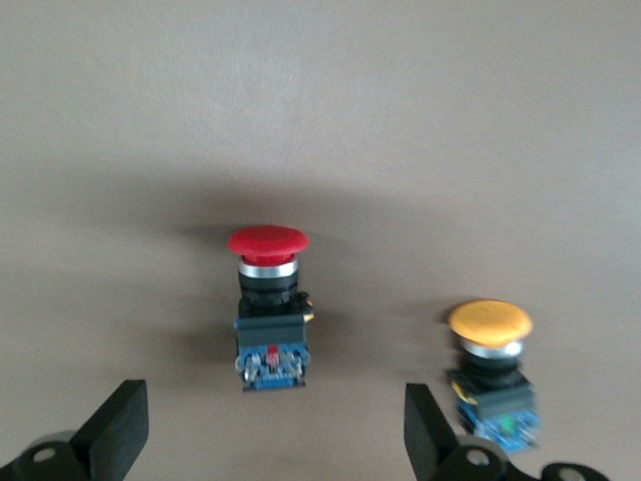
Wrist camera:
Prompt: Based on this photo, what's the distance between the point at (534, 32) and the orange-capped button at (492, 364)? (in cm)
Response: That's roughly 17 cm.

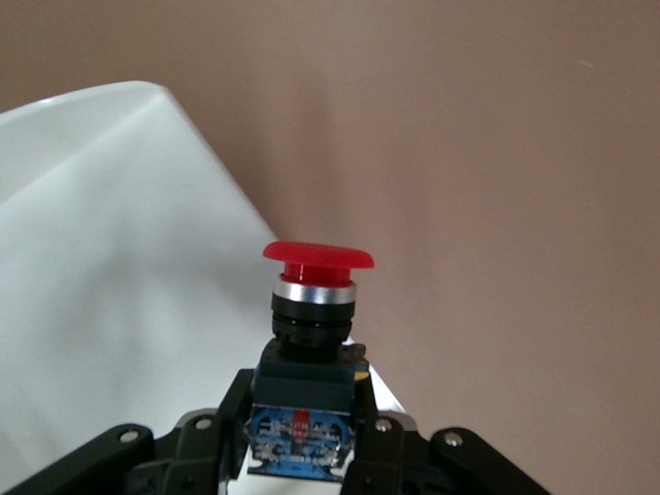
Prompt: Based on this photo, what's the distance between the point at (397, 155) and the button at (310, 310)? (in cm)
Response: That's roughly 29 cm.

